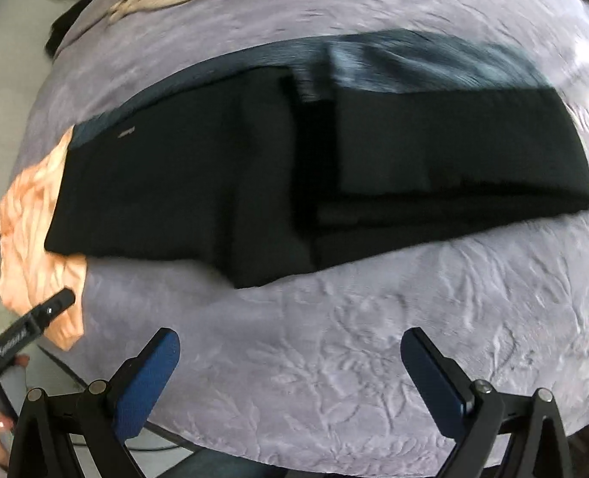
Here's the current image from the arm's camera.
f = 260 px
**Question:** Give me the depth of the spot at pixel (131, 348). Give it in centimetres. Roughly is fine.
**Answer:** 22 centimetres

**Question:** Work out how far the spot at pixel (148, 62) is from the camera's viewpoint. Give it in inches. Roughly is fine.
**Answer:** 10 inches

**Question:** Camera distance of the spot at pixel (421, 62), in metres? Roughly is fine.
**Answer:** 0.17 metres

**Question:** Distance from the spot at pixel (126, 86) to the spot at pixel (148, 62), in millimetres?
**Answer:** 46 millimetres

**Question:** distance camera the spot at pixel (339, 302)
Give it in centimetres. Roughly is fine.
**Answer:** 18 centimetres

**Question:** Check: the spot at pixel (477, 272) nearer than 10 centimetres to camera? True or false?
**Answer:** False

